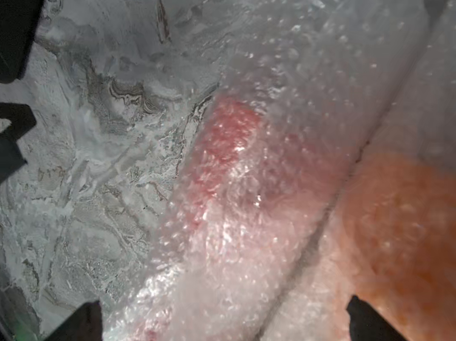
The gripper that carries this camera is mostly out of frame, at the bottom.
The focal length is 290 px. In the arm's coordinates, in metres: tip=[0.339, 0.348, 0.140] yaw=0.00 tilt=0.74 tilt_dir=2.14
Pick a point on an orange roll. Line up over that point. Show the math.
Orange roll: at (451, 217)
Spot straight below the gripper: (286, 276)
Offset right in the picture ≈ 0.070 m
Offset up in the picture ≈ 0.032 m
Picture right, in the arm's axes = (cos(yaw), sin(yaw)) = (cos(0.00), sin(0.00)) = (1.000, 0.000)
Picture up, in the arm's axes = (-sin(yaw), cos(yaw)) = (0.000, 1.000)
Move = offset right × picture right + offset up × picture up = 0.070 × (1.000, 0.000) + 0.032 × (0.000, 1.000) = (0.070, 0.032) m
Target = tip + move = (0.339, 0.348) + (0.070, 0.032) = (0.409, 0.380) m
Distance to move = √(0.070² + 0.032²) = 0.077 m
Lined up before the move (within 0.02 m)? 0.077 ≥ 0.02, so no
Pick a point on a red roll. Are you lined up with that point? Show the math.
Red roll: at (230, 181)
Spot straight below the gripper: (286, 276)
Offset right in the picture ≈ -0.022 m
Offset up in the picture ≈ 0.047 m
Picture right, in the arm's axes = (cos(yaw), sin(yaw)) = (cos(0.00), sin(0.00)) = (1.000, 0.000)
Picture up, in the arm's axes = (-sin(yaw), cos(yaw)) = (0.000, 1.000)
Move = offset right × picture right + offset up × picture up = -0.022 × (1.000, 0.000) + 0.047 × (0.000, 1.000) = (-0.022, 0.047) m
Target = tip + move = (0.339, 0.348) + (-0.022, 0.047) = (0.317, 0.395) m
Distance to move = √((-0.022)² + 0.047²) = 0.052 m
Lined up (within 0.02 m)? 0.052 ≥ 0.02, so no
